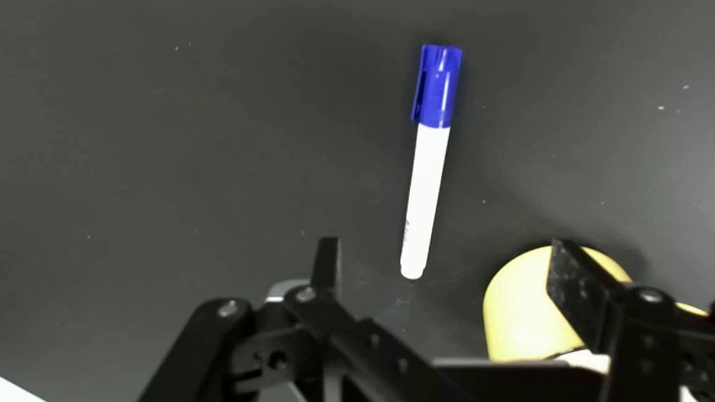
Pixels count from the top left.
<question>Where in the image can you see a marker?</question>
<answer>429,162</answer>
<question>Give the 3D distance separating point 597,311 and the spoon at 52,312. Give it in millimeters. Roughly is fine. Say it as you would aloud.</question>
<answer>Not in view.</answer>
